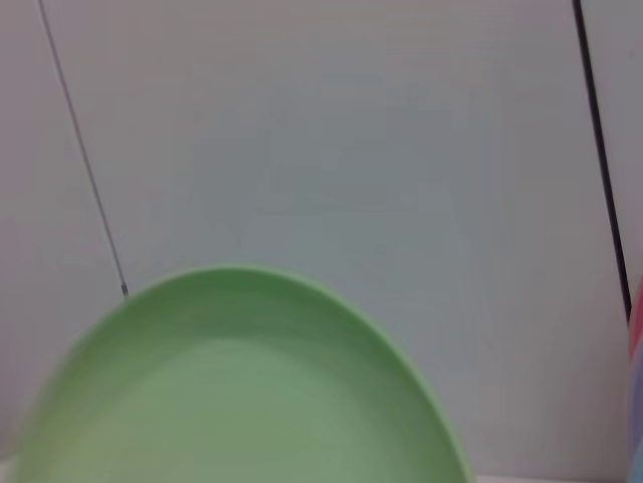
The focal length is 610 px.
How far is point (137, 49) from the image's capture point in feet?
1.413

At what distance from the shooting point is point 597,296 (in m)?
0.397

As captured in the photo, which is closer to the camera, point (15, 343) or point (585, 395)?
point (585, 395)

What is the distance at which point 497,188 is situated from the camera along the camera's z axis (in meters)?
0.392

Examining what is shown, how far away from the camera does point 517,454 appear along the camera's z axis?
1.505 feet

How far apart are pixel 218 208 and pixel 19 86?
179 millimetres

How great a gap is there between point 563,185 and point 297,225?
18.1cm

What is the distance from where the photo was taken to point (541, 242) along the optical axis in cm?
39.6

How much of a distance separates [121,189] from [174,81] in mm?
101

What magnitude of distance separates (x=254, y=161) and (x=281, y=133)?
0.030 metres

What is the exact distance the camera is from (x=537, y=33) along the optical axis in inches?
13.83

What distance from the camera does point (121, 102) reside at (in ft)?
1.478

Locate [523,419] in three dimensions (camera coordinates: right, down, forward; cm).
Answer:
(14.2, 12.8, 44.6)

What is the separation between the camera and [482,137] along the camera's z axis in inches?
15.07

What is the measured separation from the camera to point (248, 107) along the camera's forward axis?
422 mm

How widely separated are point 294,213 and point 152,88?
13.6 centimetres

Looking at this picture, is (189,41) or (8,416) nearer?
(189,41)

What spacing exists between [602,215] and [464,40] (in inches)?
5.35

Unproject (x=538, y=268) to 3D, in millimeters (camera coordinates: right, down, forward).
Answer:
(138, 16, 403)

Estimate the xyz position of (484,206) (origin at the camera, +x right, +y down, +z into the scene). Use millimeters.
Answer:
(102, -24, 398)
